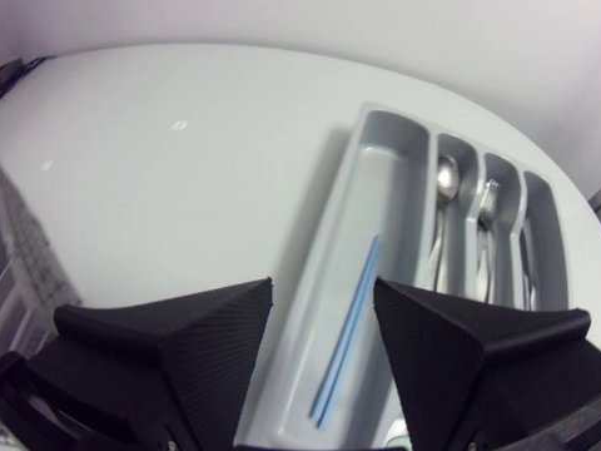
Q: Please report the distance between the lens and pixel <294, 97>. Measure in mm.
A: 389
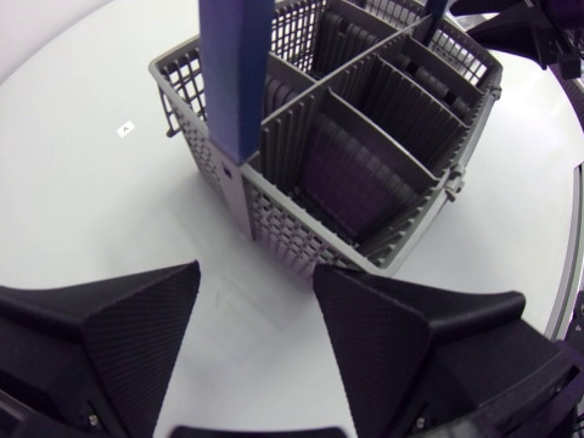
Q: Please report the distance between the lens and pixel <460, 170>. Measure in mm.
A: 108
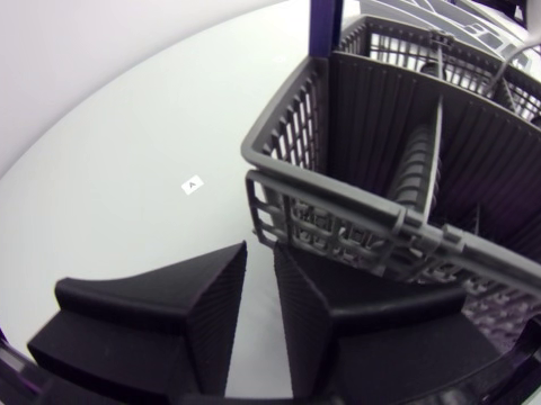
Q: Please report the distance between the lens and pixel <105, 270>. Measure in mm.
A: 186
